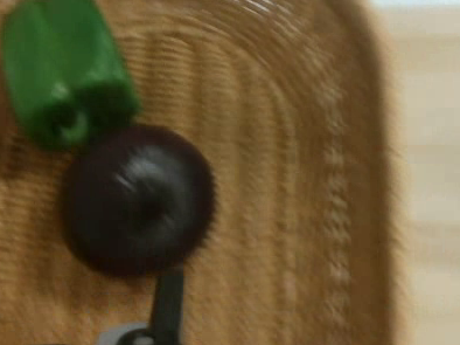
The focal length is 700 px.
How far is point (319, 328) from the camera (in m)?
0.364
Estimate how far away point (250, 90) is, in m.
0.420
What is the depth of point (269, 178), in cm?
40.1
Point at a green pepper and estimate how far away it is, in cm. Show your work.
Pixel: (71, 90)
Edge pixels: (8, 91), (116, 46)
Size in the image = √((116 - 8)² + (91 - 46)²) = 117 px
Actual size ≈ 5.9 cm
Distance from the camera = focal length · actual size / size in the image = 700 · 5.9 / 117 = 35.3 cm
